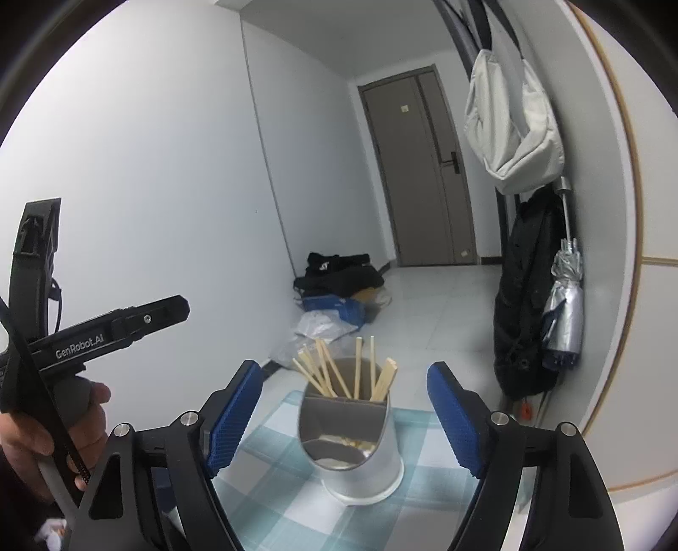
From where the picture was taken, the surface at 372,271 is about 168.3 cm away.
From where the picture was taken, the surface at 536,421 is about 53.7 cm away.
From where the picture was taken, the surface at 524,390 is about 45.8 cm away.
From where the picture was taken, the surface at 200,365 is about 102.5 cm away.
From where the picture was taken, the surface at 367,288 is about 161.4 cm away.
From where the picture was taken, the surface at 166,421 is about 84.7 cm away.
